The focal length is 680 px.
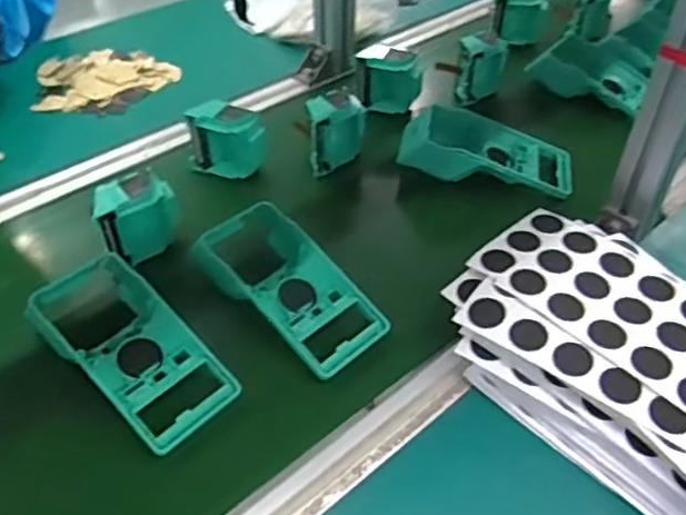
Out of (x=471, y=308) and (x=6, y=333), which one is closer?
(x=471, y=308)

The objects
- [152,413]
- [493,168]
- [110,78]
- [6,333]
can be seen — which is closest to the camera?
[152,413]

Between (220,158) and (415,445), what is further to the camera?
(220,158)

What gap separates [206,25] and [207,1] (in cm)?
5.1

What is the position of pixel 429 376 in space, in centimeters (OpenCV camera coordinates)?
(7.2, 9.8, 56.4)

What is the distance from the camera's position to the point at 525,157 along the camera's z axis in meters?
0.763

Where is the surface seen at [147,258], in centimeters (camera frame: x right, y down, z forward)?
(-18.8, 0.1, 66.9)

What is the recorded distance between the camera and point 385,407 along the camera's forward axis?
548 mm

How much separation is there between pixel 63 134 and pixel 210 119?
21.9cm

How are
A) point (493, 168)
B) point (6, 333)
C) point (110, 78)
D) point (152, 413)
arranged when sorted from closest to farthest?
point (152, 413), point (6, 333), point (493, 168), point (110, 78)

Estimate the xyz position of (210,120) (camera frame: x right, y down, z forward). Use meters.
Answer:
(-0.138, -0.143, 0.718)

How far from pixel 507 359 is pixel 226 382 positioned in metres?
0.224

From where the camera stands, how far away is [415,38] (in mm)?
1029

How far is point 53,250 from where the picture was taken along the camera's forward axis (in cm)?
70.8

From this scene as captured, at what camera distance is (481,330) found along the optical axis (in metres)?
0.540

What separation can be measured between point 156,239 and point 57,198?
14.3 cm

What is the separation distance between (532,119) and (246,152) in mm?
390

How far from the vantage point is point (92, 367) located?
54.6cm

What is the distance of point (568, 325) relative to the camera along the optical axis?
53.0 centimetres

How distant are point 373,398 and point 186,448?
15.3 centimetres

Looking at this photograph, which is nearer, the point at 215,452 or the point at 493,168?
the point at 215,452

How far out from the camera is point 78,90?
34.69 inches

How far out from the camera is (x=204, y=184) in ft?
2.502
